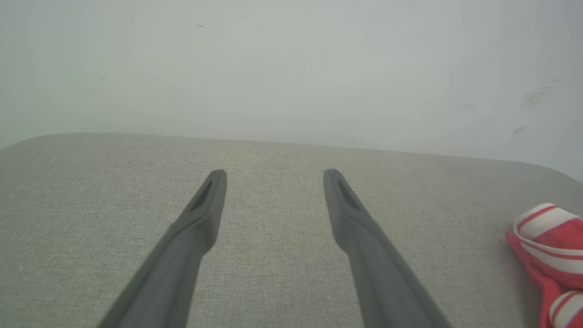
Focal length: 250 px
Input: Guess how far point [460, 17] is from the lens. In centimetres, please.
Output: approximately 49.8 centimetres
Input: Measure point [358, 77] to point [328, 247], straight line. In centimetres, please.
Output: approximately 41.8 centimetres
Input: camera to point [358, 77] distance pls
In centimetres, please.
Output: approximately 54.1 centimetres
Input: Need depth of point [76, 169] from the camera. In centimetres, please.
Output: approximately 29.3 centimetres
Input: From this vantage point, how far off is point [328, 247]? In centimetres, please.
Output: approximately 24.6 centimetres
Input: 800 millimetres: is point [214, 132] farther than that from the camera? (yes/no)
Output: no
